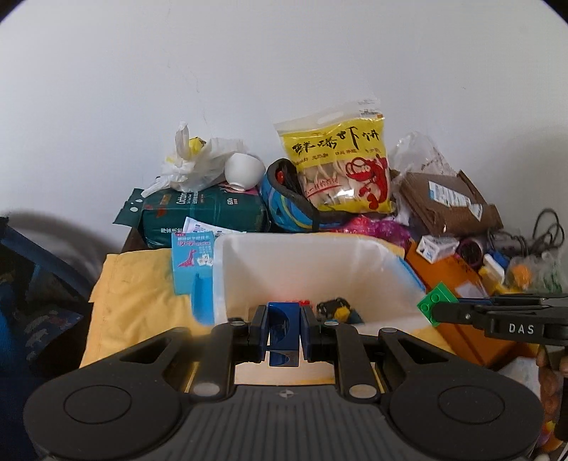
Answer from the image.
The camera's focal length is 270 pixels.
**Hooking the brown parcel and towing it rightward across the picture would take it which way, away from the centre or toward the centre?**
Away from the centre.

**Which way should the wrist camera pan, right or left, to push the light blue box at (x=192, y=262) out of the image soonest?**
Right.

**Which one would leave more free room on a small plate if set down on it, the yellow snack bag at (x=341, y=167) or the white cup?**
The white cup.

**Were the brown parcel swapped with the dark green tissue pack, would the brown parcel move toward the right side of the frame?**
No.

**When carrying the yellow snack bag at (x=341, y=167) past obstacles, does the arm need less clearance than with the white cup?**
No.

